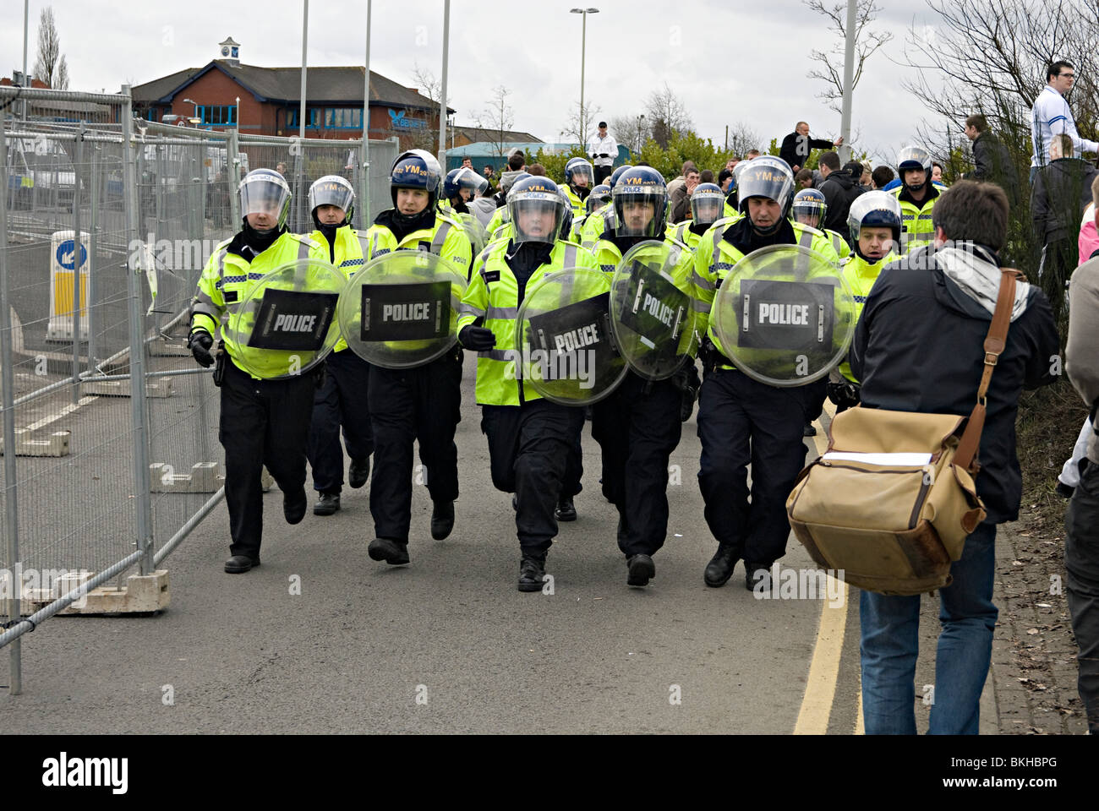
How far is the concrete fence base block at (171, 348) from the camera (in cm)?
879.7
